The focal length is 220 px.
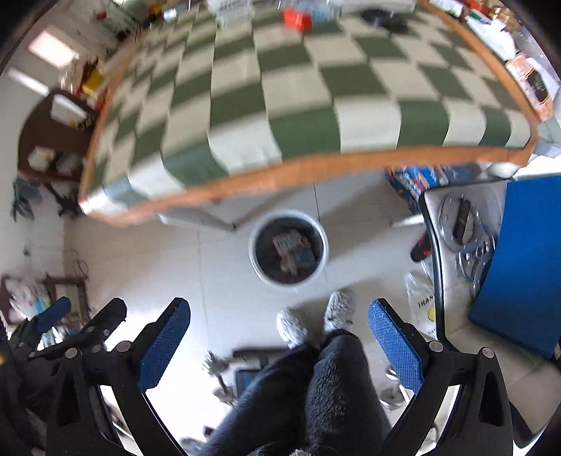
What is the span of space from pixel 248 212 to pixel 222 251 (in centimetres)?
23.1

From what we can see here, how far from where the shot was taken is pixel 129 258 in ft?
3.861

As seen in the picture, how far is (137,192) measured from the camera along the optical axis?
0.284m

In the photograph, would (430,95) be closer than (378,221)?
Yes

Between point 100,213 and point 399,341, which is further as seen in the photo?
point 100,213

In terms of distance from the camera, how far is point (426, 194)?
0.468m

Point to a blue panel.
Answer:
[522,266]

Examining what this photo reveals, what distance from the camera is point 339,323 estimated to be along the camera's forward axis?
80.2cm

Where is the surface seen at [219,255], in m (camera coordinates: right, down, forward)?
(-0.301, 0.084, 1.034)

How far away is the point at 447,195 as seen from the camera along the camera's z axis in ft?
1.428

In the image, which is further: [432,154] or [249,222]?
[249,222]

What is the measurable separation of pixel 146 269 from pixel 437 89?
1459mm

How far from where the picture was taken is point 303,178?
29.8 centimetres

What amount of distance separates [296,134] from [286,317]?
79.3 centimetres

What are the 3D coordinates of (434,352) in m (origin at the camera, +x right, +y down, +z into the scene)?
(0.063, 0.047, 0.062)

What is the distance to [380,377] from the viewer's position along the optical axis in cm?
80.2

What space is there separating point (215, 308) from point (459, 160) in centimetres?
109.2

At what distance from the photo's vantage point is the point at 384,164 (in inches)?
10.61
